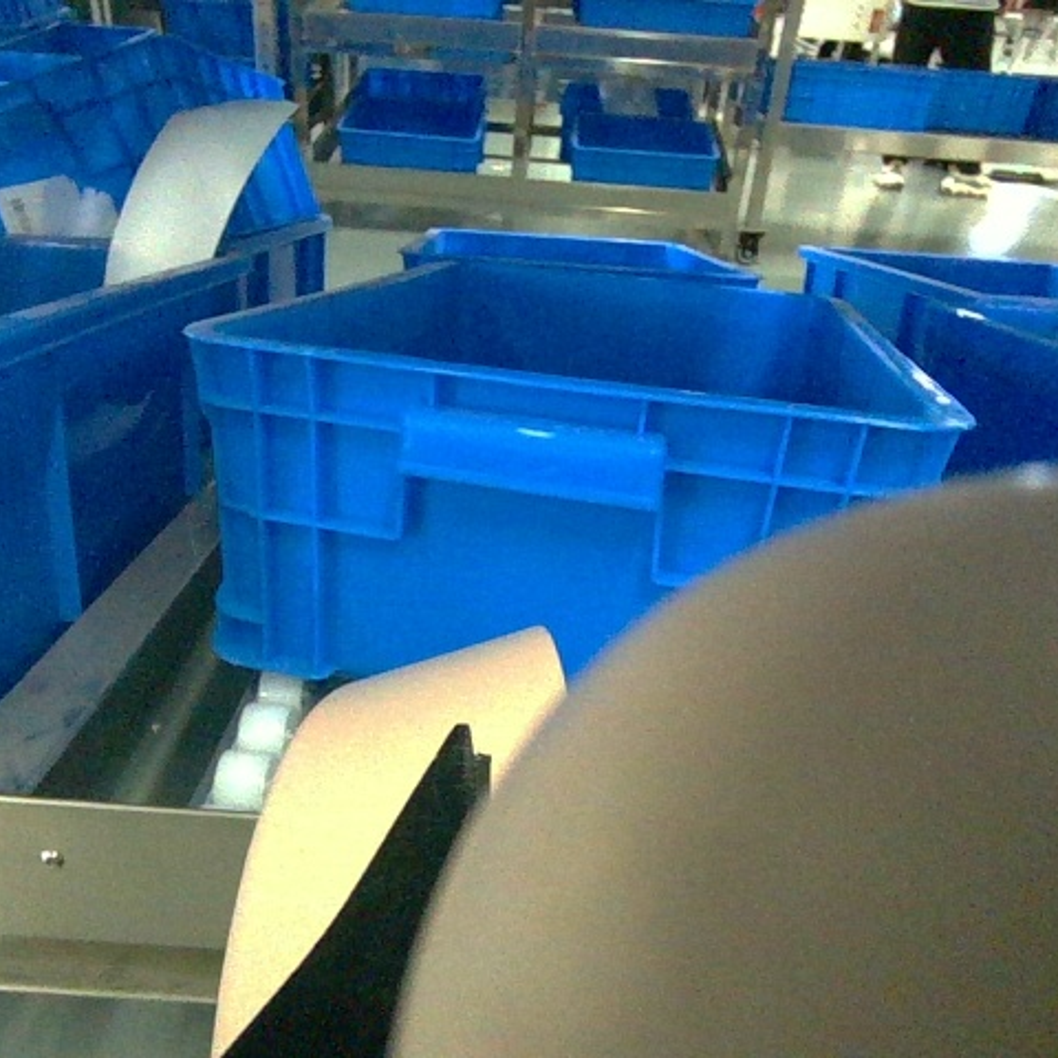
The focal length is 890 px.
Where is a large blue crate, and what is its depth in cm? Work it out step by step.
Location: (470, 450)
Opposite edges: (217, 472), (946, 459)
Span in the image = sqrt((946 - 217)**2 + (472 - 459)**2) = 729 px
Real span ~ 29.9 cm
Depth = focal length * real span / span in the image = 890 * 29.9 / 729 = 36.5 cm
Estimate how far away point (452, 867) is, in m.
0.074
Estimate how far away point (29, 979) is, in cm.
34.6
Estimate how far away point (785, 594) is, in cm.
6.7
